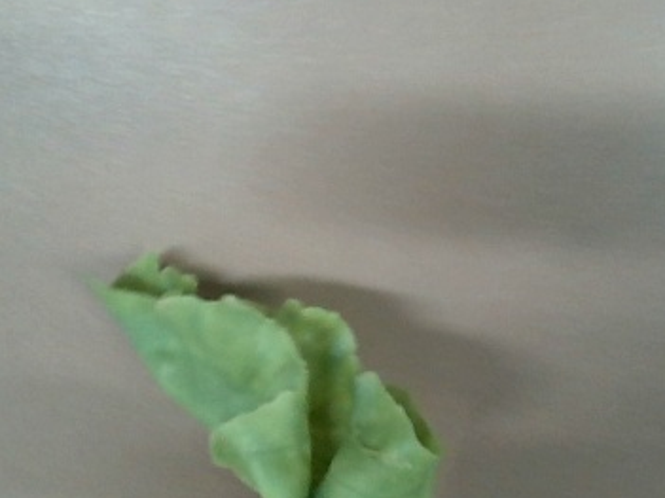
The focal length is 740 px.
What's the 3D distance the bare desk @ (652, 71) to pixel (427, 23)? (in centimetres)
Just about 5.2 centimetres.
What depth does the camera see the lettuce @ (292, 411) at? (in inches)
It's about 5.7 inches away.
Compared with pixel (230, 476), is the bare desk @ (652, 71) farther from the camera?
no
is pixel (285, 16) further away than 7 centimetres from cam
yes
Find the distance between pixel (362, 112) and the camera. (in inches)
Pixel (362, 112) sits about 6.8 inches away.
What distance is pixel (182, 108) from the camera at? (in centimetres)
17.5 centimetres from the camera.
